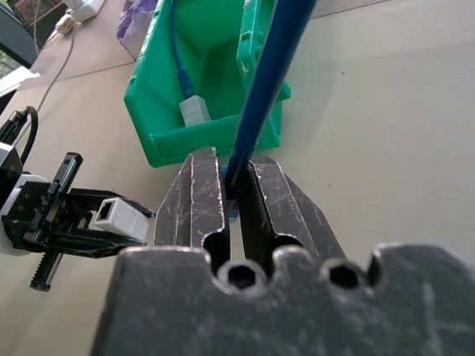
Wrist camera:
the coupler how wide 22 mm.
The coupler from the teal bin, distance? 93 mm.
How far does the teal bin lie from the point of view of this shot? 254 mm.
